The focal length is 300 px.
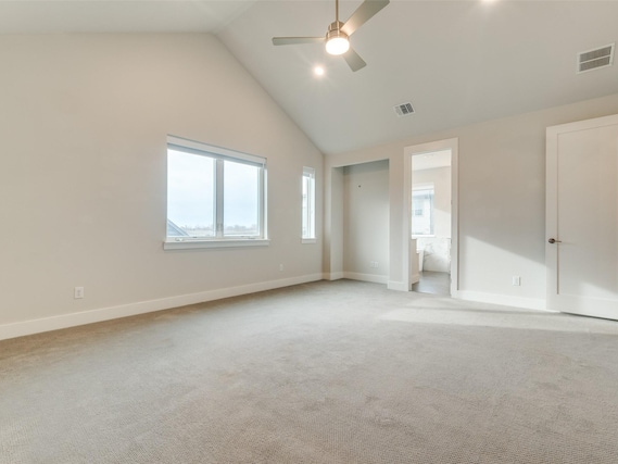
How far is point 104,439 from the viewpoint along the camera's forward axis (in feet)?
4.88

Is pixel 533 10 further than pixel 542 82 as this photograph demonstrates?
No

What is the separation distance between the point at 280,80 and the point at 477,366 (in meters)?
4.76

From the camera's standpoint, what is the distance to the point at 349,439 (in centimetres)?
148

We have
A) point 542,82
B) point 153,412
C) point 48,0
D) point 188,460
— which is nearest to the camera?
point 188,460

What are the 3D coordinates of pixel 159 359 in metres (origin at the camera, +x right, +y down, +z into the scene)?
(-1.19, 1.01, 2.43)

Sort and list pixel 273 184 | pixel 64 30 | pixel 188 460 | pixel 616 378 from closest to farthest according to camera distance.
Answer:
pixel 188 460
pixel 616 378
pixel 64 30
pixel 273 184

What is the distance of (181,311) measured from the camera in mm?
3863

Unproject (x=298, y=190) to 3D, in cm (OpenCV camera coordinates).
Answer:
(-21, -80, 586)

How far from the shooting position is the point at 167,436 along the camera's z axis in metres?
1.51

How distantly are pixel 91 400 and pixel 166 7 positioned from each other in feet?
12.8

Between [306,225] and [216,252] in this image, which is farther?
[306,225]

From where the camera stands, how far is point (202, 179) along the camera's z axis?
4498 mm

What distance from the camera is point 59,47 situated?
3148 millimetres

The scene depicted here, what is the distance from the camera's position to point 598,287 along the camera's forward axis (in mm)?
3590

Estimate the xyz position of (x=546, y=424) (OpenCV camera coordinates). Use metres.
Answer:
(1.26, 1.02, 1.60)

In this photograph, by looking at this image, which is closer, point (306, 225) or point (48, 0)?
point (48, 0)

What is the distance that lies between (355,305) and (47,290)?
11.5ft

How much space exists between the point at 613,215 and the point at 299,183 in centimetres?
449

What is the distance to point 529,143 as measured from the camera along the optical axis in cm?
415

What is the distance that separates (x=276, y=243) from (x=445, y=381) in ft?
12.5

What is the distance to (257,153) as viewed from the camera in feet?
16.9

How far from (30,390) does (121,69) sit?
11.1ft
